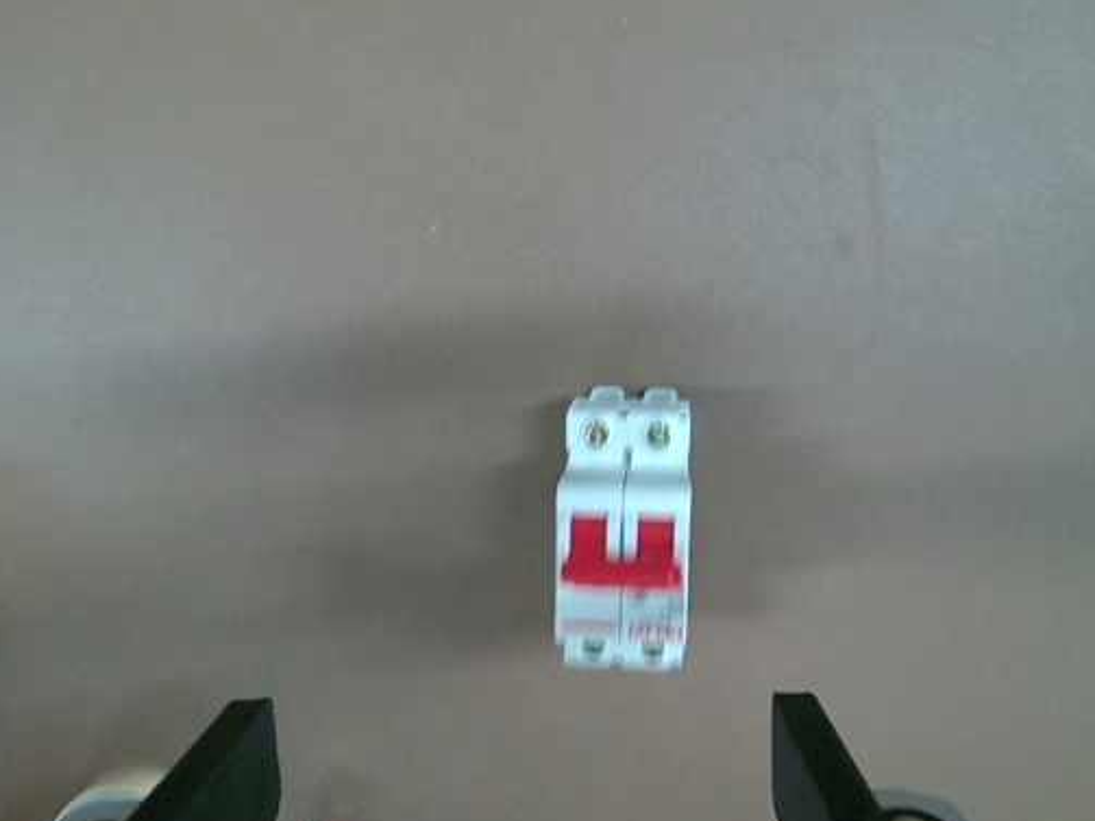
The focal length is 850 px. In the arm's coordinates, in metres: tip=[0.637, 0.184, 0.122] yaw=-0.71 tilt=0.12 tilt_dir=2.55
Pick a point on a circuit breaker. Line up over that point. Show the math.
Circuit breaker: at (625, 556)
Spot straight below the gripper: (565, 595)
Error right in the image ≈ 0.016 m
Error up in the image ≈ 0.012 m
Image right, in the arm's axes = (cos(yaw), sin(yaw)) = (cos(-0.71), sin(-0.71)) = (0.758, -0.652)
Image up, in the arm's axes = (-sin(yaw), cos(yaw)) = (0.652, 0.758)
Move = error right · image right + error up · image up = 0.016 · (0.758, -0.652) + 0.012 · (0.652, 0.758) = (0.020, -0.001) m
New position = tip + move = (0.637, 0.184) + (0.020, -0.001) = (0.657, 0.183) m
Length of the move = √(0.020² + (-0.001)²) = 0.02002 m
Lined up before moving (within 0.02 m)? 0.02002 ≥ 0.02, so no
